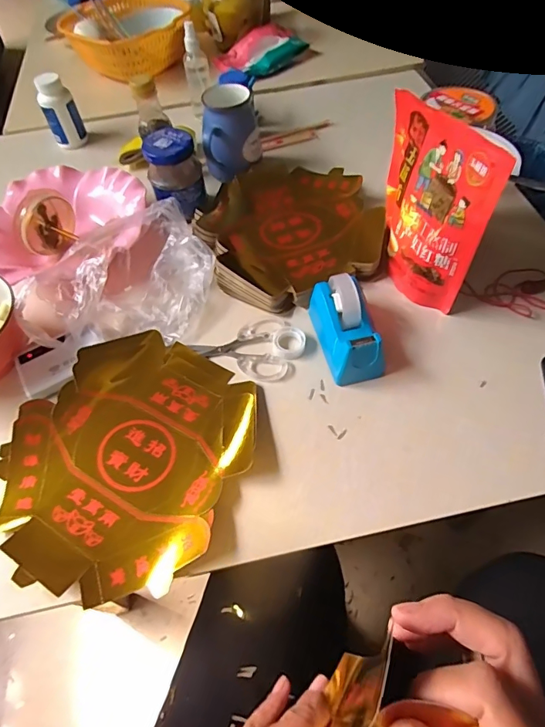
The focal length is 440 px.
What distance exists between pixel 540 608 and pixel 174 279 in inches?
20.68

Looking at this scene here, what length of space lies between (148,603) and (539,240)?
0.88 m

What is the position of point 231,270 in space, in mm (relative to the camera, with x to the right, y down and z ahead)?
(-49, -112, 531)

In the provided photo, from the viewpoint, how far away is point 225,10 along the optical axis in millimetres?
867

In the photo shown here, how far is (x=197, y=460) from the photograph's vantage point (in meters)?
0.43

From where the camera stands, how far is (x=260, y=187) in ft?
2.08

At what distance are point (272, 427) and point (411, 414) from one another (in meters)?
0.14

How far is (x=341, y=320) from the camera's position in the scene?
0.46 m

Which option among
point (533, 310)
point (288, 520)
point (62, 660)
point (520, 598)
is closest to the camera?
point (288, 520)

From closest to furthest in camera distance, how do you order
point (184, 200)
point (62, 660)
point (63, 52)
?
point (184, 200)
point (62, 660)
point (63, 52)

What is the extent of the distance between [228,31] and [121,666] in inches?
48.34

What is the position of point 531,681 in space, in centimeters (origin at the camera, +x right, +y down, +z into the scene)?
(11.5, 14.1, 19.7)

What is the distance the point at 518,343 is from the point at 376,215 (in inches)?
9.08

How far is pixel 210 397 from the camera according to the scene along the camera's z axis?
468 millimetres

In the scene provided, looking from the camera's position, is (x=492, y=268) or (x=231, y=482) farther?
(x=492, y=268)

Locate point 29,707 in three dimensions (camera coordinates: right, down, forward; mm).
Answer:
(-424, 601, 773)

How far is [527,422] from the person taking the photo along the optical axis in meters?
0.43

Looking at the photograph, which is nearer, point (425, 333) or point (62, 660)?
point (425, 333)

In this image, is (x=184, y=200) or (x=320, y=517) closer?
(x=320, y=517)

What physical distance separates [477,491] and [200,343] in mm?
321

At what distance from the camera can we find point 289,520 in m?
0.40

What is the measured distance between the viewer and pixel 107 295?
52.7 cm

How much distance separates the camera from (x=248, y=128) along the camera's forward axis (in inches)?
24.79
